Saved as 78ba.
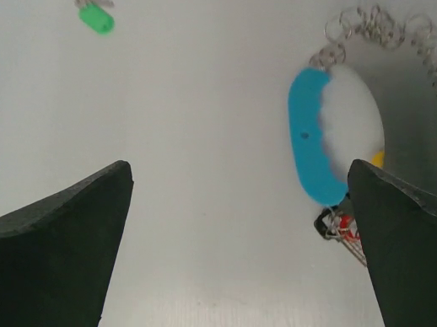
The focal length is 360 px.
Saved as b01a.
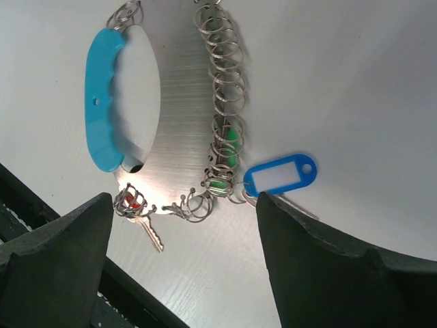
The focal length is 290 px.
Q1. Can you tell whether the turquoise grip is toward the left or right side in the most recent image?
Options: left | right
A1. left

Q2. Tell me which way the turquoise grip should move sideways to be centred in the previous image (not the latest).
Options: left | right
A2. left

